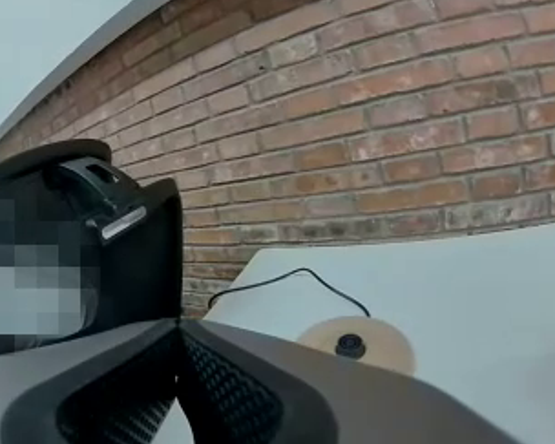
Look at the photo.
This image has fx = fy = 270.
What's the length of the vector from the spot at <298, 136> to the spot at <167, 136> in mm? Answer in a sentence.
Answer: The direct distance between the spot at <298, 136> and the spot at <167, 136> works out to 378 millimetres.
In the actual world, the spot at <406, 39> is how far from the spot at <431, 264> in mm? Answer in a sentence.
Answer: Between the spot at <406, 39> and the spot at <431, 264>, the distance is 426 millimetres.
The spot at <170, 11> is how far from the spot at <41, 105> in mm? Answer in a sentence.
Answer: The spot at <170, 11> lies at a distance from the spot at <41, 105> of about 818 millimetres.
Which is closer: the spot at <406, 39>, the spot at <170, 11>? Answer in a sentence.
Answer: Comparing the spot at <406, 39> and the spot at <170, 11>, the smaller distance from the camera belongs to the spot at <406, 39>.
Need to know the nearer one: the spot at <431, 264> or the spot at <298, 136>. Answer in a sentence.
Answer: Between the spot at <431, 264> and the spot at <298, 136>, the one closer to the camera is the spot at <431, 264>.
I want to know how far the spot at <187, 150> is from the camera. I need it in mm. Tell me briefly.
Answer: The depth of the spot at <187, 150> is 720 millimetres.
